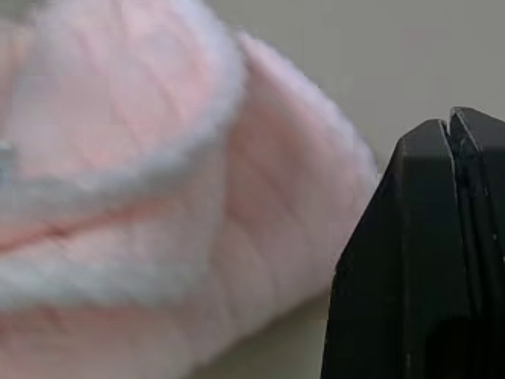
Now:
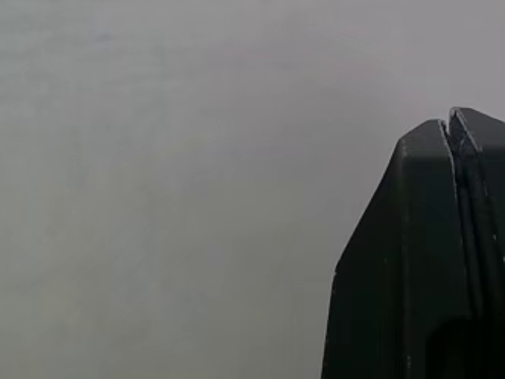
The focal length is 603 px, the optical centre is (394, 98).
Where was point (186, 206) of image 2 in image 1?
hidden
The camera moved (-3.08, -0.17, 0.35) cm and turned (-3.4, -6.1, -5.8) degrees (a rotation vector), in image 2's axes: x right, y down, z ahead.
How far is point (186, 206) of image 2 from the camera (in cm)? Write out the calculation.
In image 1: hidden, so can't triangulate
Estimated depth ≈ 18.3 cm
